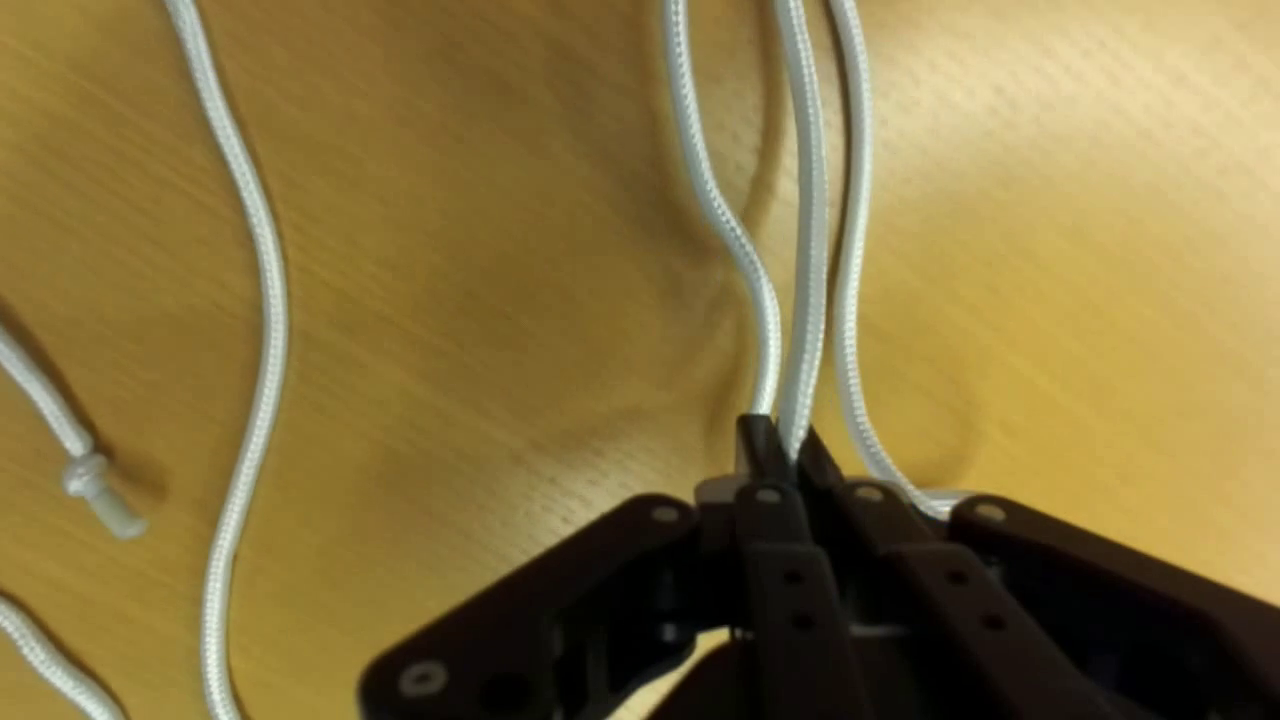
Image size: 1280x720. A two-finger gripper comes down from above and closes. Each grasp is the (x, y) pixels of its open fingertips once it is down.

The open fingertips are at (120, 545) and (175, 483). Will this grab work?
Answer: Yes

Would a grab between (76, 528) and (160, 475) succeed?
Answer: Yes

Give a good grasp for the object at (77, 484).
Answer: [[51, 524], [146, 442]]

